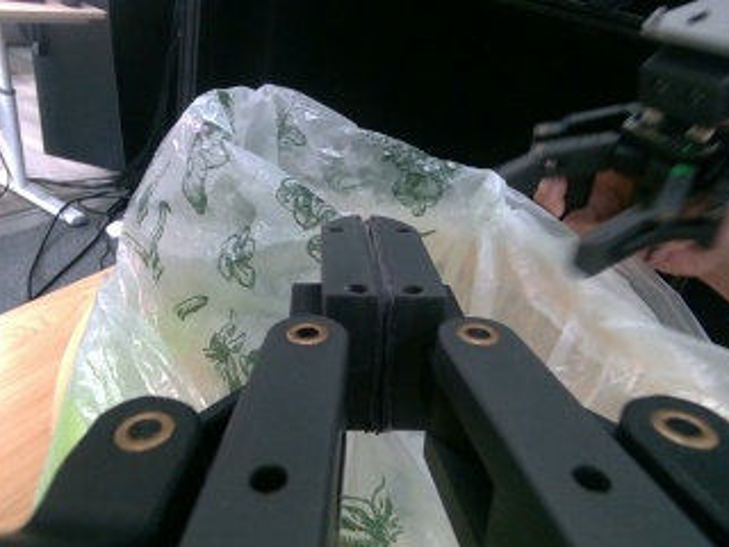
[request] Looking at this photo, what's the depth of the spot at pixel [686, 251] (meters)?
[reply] Approximately 0.318 m
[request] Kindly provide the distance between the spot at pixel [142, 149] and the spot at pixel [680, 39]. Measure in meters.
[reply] Approximately 1.968 m
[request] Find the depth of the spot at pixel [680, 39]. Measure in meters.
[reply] Approximately 0.254 m
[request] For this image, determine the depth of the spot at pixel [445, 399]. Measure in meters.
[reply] Approximately 0.079 m
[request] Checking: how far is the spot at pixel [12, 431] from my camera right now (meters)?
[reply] Approximately 0.406 m
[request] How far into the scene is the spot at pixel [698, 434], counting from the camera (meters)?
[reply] Approximately 0.061 m
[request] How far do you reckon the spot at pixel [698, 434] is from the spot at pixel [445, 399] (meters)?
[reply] Approximately 0.032 m
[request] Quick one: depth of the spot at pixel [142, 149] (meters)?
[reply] Approximately 1.888 m
